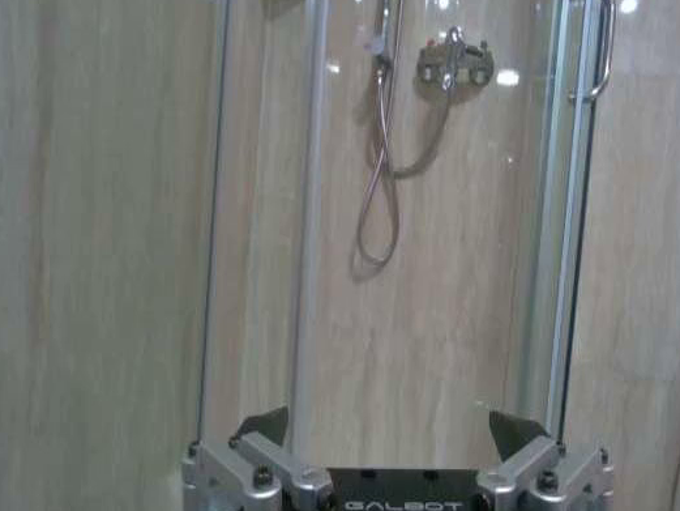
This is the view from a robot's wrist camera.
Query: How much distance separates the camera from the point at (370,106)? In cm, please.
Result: 128.8
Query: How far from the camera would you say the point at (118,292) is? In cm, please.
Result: 58.9
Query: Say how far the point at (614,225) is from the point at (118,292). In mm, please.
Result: 1171
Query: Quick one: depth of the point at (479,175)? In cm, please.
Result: 120.0
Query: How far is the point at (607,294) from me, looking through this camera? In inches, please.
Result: 43.6
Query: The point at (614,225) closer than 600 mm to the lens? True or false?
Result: False
